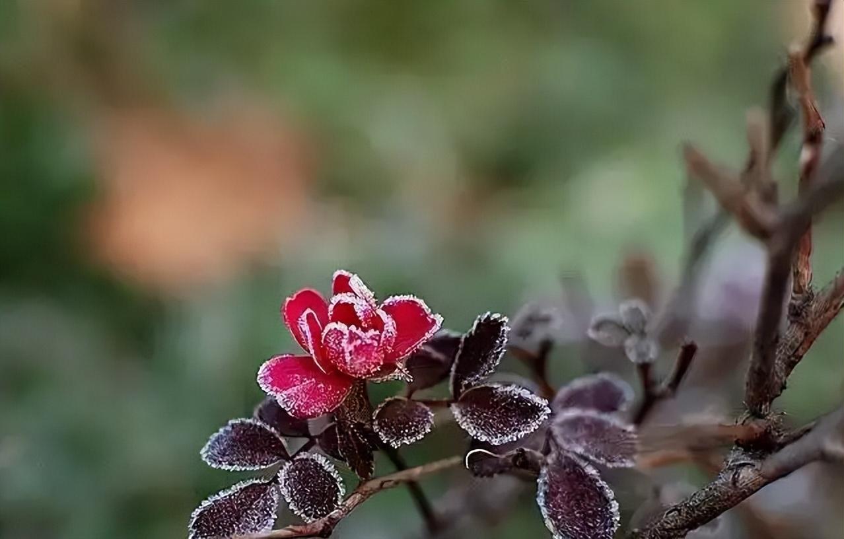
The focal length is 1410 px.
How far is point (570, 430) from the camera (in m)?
0.251
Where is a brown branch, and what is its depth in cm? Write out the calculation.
Position in the image: (666, 384)
Edges: (633, 423), (695, 343)
Apparent size = √((695 − 633)² + (423 − 343)²) = 101 px
True size ≈ 1.9 cm
Distance from the camera = focal length × true size ÷ apparent size = 1410 × 1.9 ÷ 101 = 26.5 cm
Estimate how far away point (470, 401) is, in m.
0.239
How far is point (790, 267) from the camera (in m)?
0.243
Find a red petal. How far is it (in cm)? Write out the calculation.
Position in the image: (303, 385)
Edges: (258, 372), (345, 398)
Apparent size = √((345 − 258)² + (398 − 372)²) = 91 px
True size ≈ 1.4 cm
Distance from the camera = focal length × true size ÷ apparent size = 1410 × 1.4 ÷ 91 = 21.7 cm
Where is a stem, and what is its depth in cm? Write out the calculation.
Position in the image: (413, 490)
Edges: (386, 444), (436, 530)
Apparent size = √((436 − 386)² + (530 − 444)²) = 99 px
True size ≈ 2.0 cm
Distance from the camera = focal length × true size ÷ apparent size = 1410 × 2.0 ÷ 99 = 28.5 cm
